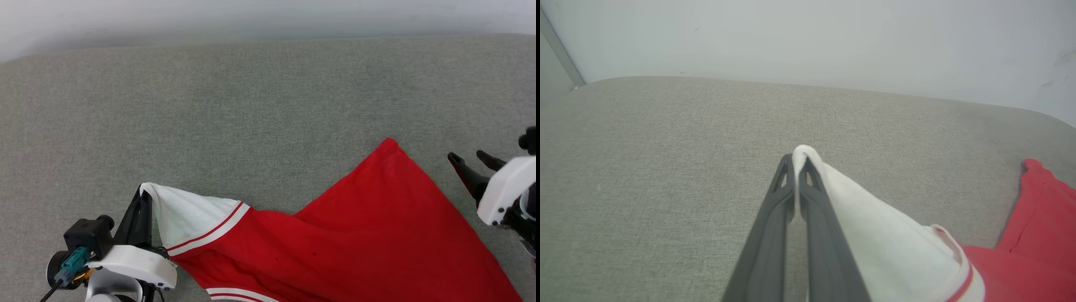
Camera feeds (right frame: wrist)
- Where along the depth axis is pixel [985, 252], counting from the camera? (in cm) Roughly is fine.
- 18 cm
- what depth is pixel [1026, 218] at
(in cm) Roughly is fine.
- 21 cm
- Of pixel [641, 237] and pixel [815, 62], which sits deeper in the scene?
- pixel [815, 62]
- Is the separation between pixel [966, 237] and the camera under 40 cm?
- yes
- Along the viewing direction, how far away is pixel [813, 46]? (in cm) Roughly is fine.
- 50 cm
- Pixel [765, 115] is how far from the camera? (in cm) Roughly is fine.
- 30 cm
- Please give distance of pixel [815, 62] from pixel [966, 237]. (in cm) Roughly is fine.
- 47 cm
